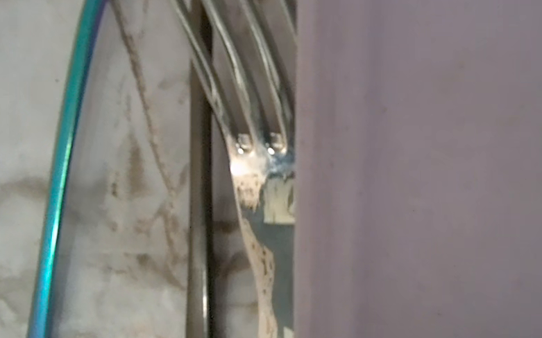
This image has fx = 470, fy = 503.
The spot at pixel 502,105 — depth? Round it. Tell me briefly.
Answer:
Looks like 7 centimetres.
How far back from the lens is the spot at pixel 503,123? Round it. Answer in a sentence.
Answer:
The camera is 7 centimetres from the spot at pixel 503,123.
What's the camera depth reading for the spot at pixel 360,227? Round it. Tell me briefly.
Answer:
8 centimetres.
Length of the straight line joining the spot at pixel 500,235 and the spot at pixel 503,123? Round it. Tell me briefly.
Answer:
approx 2 centimetres
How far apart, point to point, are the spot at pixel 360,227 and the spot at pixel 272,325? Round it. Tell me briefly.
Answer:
Looks like 3 centimetres.
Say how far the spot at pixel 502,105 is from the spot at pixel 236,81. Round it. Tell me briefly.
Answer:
5 centimetres or so.
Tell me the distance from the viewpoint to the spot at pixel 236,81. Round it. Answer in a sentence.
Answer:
The spot at pixel 236,81 sits about 10 centimetres away.
